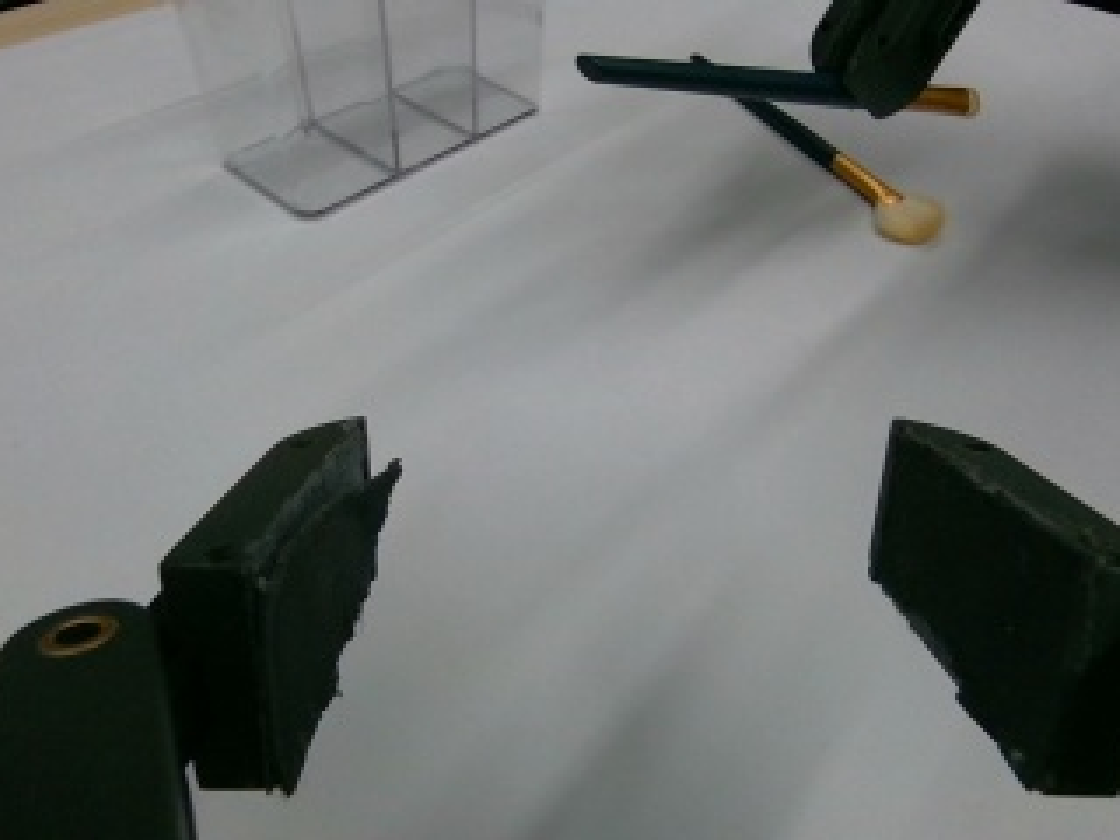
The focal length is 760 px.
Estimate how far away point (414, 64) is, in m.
0.270
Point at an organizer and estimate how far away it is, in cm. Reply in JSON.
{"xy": [355, 85], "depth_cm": 25.7}
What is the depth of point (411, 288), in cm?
25.4
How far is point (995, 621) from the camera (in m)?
0.079
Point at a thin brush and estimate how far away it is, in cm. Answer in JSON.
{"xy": [908, 215], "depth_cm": 28.8}
